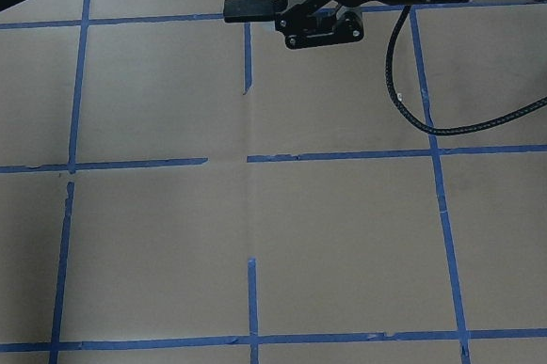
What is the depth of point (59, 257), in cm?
83.9
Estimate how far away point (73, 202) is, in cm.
87.1
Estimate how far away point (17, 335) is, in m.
0.800
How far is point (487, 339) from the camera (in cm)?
77.2
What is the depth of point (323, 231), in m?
0.836
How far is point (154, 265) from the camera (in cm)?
83.2
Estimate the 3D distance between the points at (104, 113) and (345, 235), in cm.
37.4
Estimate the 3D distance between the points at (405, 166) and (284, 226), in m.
0.180
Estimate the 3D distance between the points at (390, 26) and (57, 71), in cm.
48.9
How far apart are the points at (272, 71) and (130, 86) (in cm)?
20.5
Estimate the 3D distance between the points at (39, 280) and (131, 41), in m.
0.374
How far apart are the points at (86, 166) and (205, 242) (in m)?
0.200
